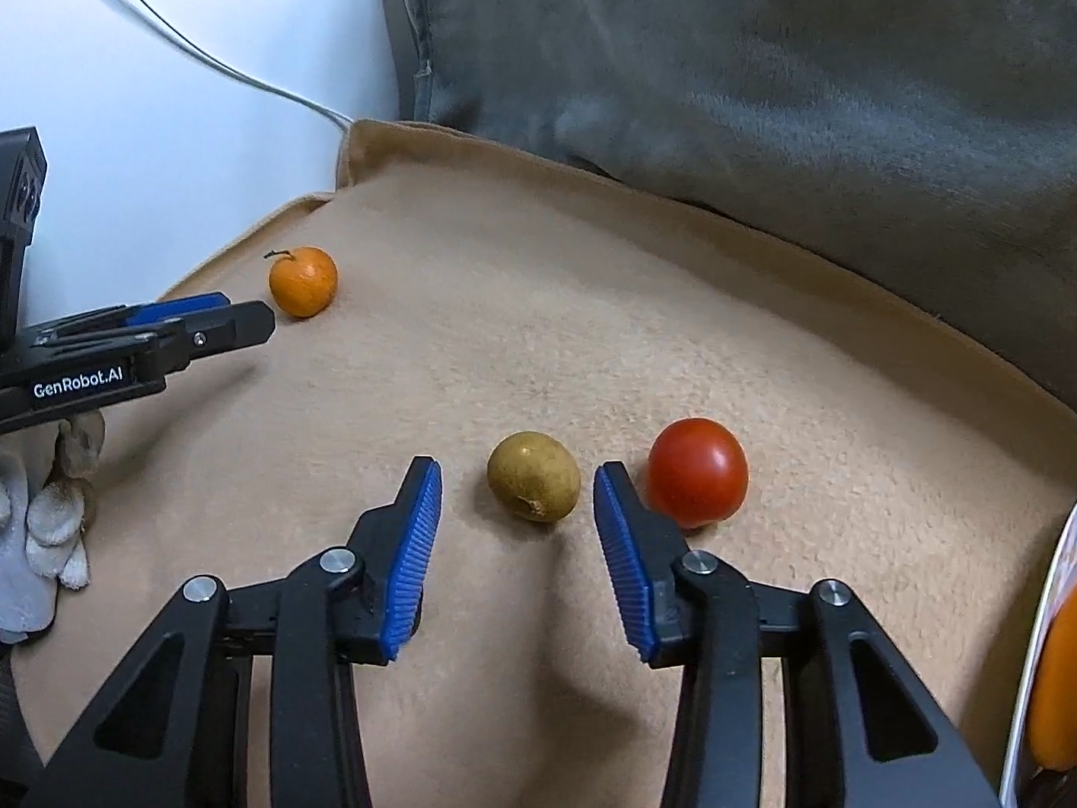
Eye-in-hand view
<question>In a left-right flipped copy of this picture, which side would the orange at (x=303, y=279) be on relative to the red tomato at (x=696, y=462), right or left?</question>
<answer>right</answer>
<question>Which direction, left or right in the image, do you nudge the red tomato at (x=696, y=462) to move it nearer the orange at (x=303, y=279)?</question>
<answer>left</answer>
